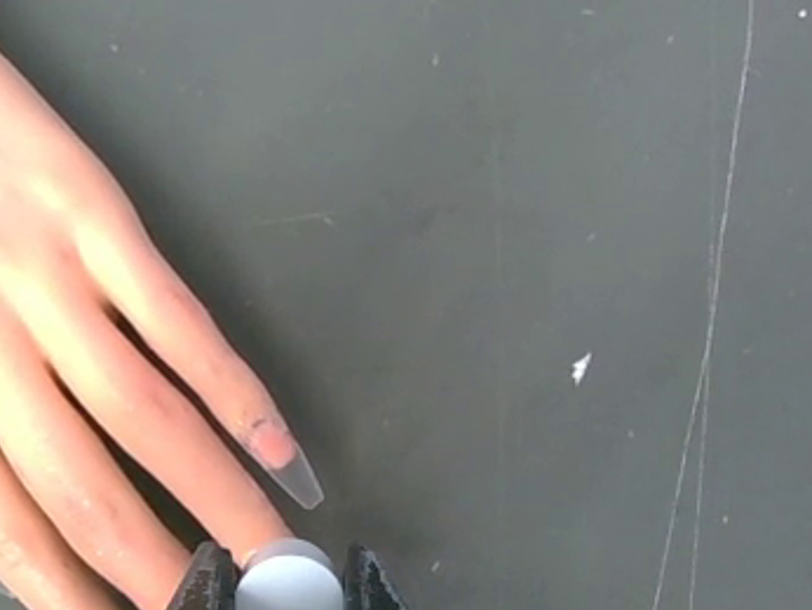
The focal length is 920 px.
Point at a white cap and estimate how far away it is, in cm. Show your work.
Position in the image: (289, 599)
Endpoints: (235, 605), (341, 605)
Apparent size = 341 - 235 = 106 px
True size ~ 1.4 cm
Depth = focal length * true size / apparent size = 920 * 1.4 / 106 = 12.2 cm
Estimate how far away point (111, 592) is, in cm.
19.5
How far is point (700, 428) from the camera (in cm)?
18.9
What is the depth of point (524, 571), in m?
0.193
